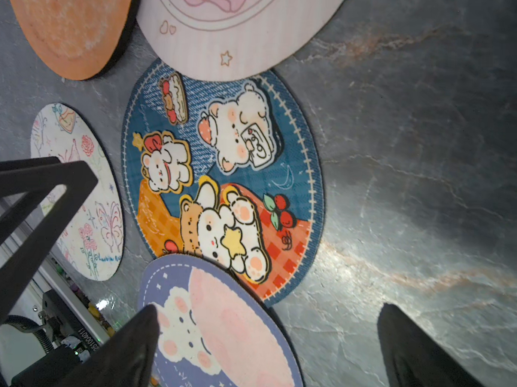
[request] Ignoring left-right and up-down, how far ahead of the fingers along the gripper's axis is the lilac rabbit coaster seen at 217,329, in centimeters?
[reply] 6.8
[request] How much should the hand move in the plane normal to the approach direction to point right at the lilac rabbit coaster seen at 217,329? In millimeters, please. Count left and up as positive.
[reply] (+40, -103)
